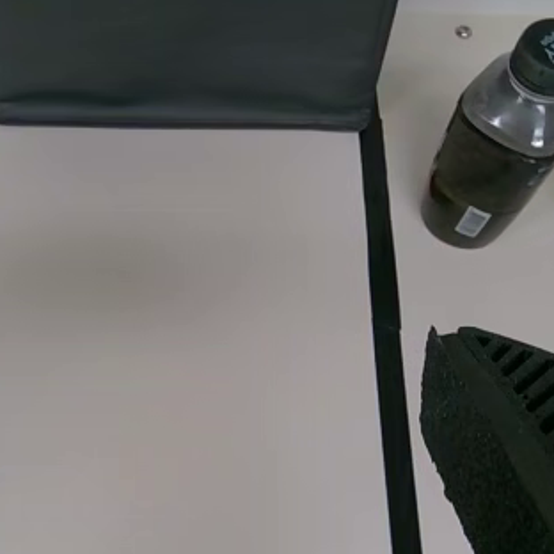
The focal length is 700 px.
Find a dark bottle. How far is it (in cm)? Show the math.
Location: (522, 110)
Opposite edges: (462, 97), (553, 165)
Apparent size = √((553 - 462)² + (165 - 97)²) = 114 px
True size ≈ 6.6 cm
Depth = focal length · true size / apparent size = 700 · 6.6 / 114 = 40.5 cm
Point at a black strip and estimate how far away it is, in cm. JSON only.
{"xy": [377, 197], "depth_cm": 51.9}
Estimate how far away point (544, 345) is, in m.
0.47
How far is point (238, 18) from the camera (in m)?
0.46
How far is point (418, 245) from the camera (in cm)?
50.2
